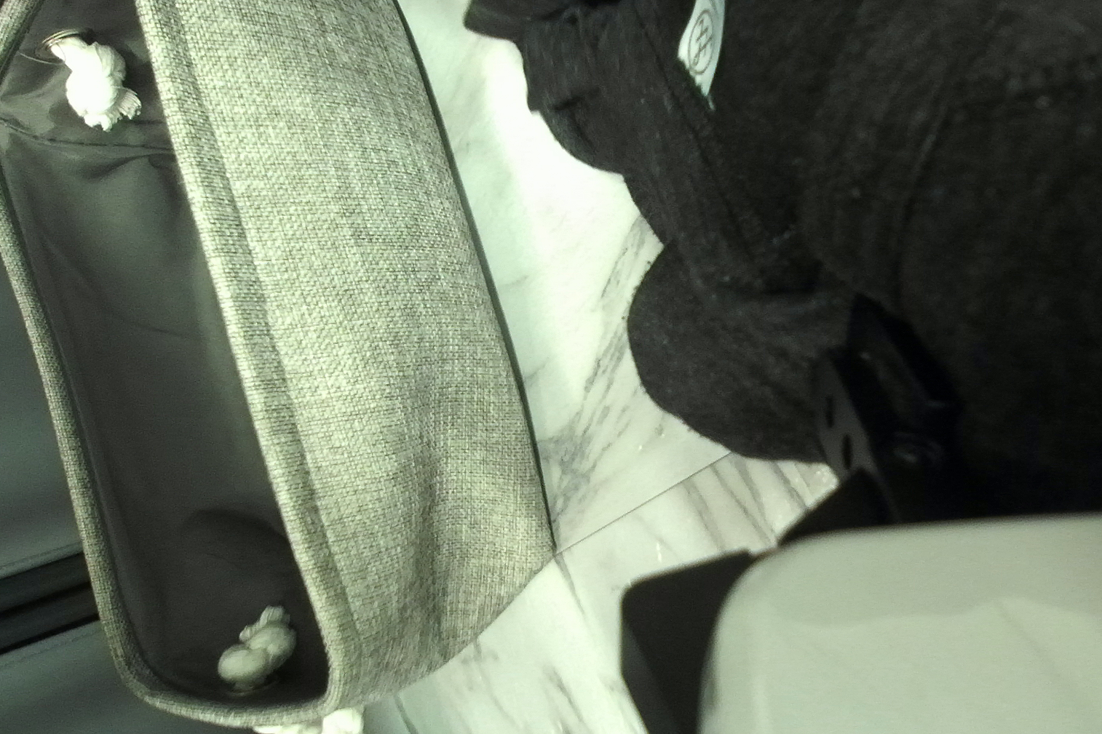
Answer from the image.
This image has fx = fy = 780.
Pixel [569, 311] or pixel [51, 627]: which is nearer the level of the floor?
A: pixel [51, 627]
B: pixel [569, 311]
B
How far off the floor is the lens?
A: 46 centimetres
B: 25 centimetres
B
